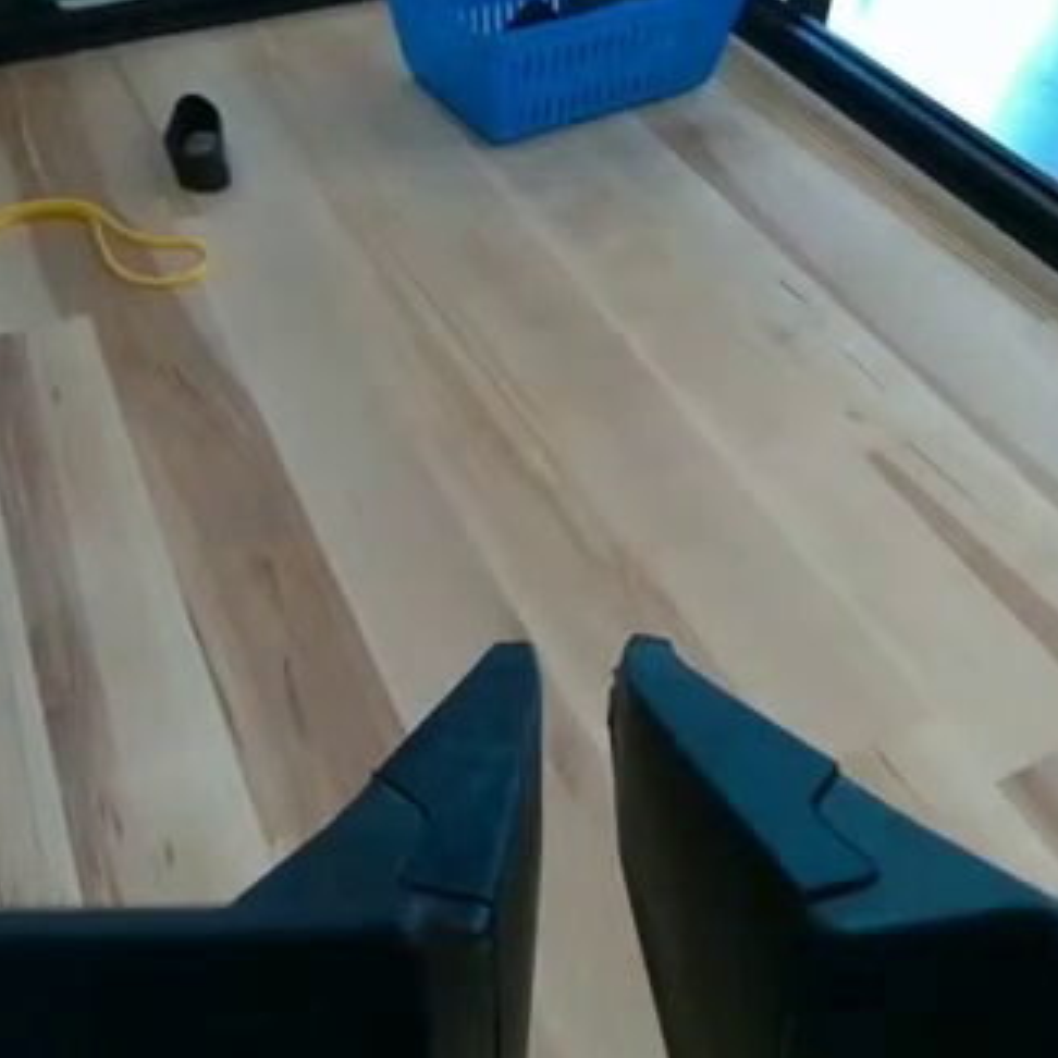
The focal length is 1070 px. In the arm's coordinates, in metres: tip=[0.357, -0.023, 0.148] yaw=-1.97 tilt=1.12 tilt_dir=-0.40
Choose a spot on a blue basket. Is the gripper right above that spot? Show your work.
Blue basket: at (573, 66)
Spot straight below the gripper: below the image
Error right in the image ≈ 0.026 m
Error up in the image ≈ 0.401 m
Image right, in the arm's axes = (cos(yaw), sin(yaw)) = (cos(-1.97), sin(-1.97)) = (-0.389, -0.921)
Image up, in the arm's axes = (-sin(yaw), cos(yaw)) = (0.921, -0.389)
Move = error right × image right + error up × image up = 0.026 × (-0.389, -0.921) + 0.401 × (0.921, -0.389) = (0.359, -0.180) m
New position = tip + move = (0.357, -0.023) + (0.359, -0.180) = (0.716, -0.203) m
Distance to move = √(0.359² + (-0.180)²) = 0.402 m
Lined up (within 0.02 m)? 0.402 ≥ 0.02, so no
